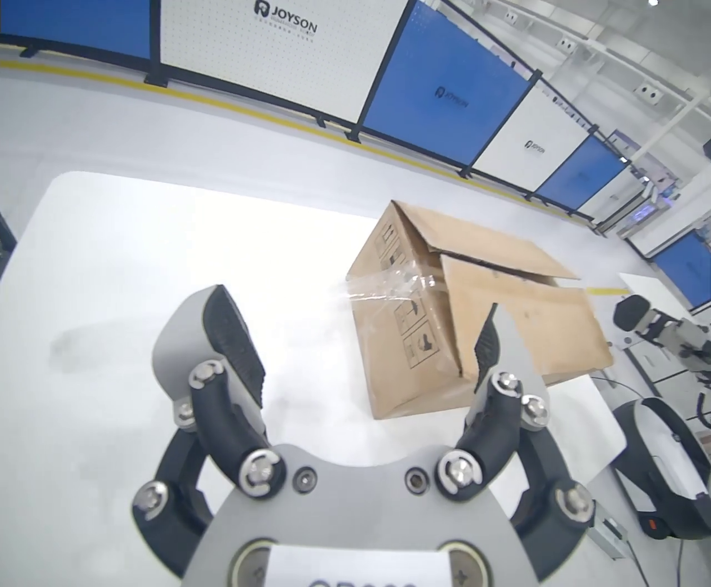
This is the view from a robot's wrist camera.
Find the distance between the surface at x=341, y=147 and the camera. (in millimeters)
Depth: 2200 mm.

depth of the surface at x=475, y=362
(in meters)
The depth is 0.238 m.

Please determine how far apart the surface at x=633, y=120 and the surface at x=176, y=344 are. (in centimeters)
roughly 665.8 cm

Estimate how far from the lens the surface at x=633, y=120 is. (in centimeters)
393.8 cm.

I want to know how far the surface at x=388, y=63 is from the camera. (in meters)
The camera is 1.967 m from the surface at x=388, y=63.

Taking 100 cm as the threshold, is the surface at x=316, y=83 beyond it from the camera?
yes

